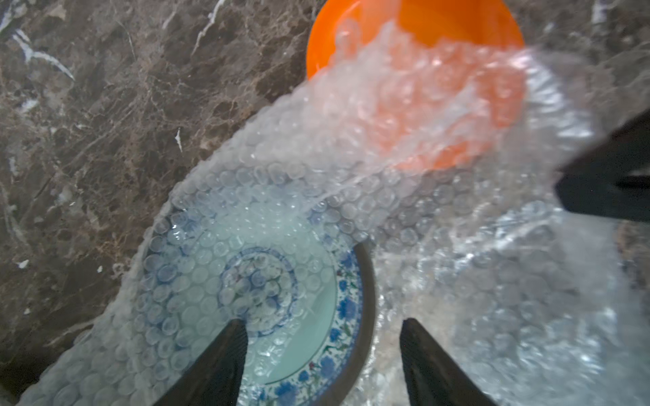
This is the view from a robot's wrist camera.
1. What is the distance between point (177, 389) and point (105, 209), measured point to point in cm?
16.7
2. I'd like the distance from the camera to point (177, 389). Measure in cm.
6.1
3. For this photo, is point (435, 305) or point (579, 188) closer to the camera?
point (579, 188)
